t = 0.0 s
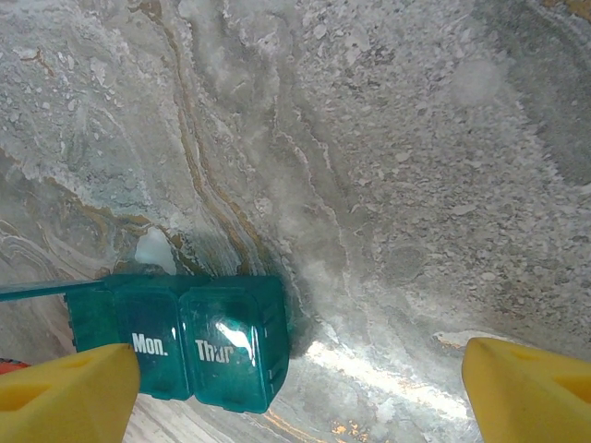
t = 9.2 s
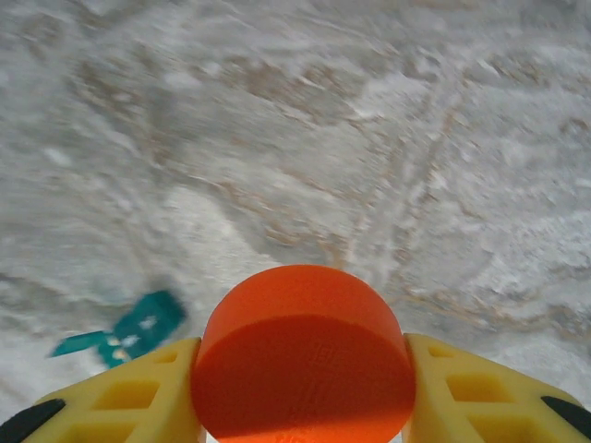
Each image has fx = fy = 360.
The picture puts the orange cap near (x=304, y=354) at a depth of three inches.
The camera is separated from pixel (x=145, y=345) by twelve inches.
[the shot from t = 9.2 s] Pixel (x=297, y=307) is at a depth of three inches.
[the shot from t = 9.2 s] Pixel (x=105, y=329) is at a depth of fourteen inches.
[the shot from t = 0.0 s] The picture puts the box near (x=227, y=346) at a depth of four inches.
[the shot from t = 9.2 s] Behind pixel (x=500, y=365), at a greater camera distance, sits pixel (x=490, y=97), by seven inches.
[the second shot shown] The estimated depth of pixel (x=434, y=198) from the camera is ten inches.
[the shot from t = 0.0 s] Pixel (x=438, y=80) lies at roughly four inches from the camera.
